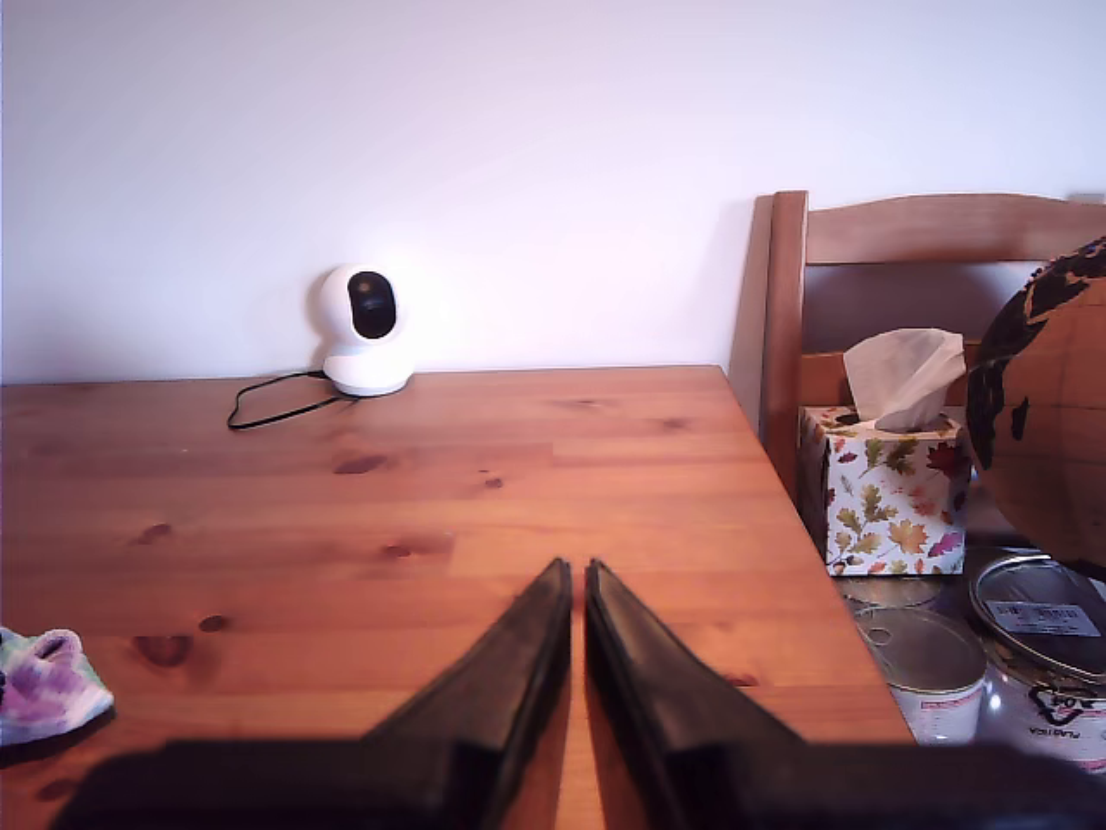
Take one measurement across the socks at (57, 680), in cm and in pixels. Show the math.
Actual size ≈ 4.7 cm
Opposite edges: (57, 630), (57, 735)
Size in the image = 735 - 630 = 105 px
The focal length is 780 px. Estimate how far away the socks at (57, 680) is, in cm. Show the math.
Distance from the camera = focal length · actual size / size in the image = 780 · 4.7 / 105 = 34.9 cm
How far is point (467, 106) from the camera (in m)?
0.719
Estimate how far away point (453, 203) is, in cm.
74.9
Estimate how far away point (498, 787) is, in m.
0.071
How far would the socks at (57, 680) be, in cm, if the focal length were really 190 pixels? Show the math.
Distance from the camera = focal length · actual size / size in the image = 190 · 4.7 / 105 = 8.5 cm
